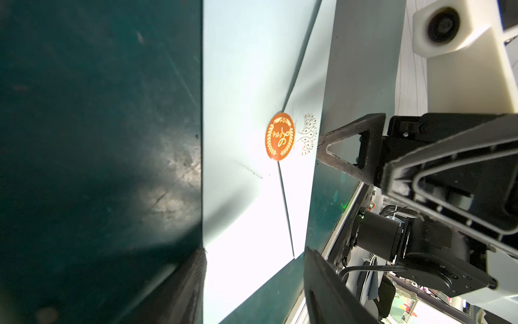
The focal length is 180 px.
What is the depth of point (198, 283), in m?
0.084
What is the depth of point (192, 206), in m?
0.087
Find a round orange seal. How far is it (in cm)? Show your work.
Location: (280, 136)
Endpoints: (276, 160), (283, 113)
Size in pixels = sqrt((283 - 276)^2 + (160 - 113)^2) = 48 px
Real size ≈ 3.1 cm
Depth = focal length * real size / size in pixels = 180 * 3.1 / 48 = 11.6 cm
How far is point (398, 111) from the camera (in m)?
0.463
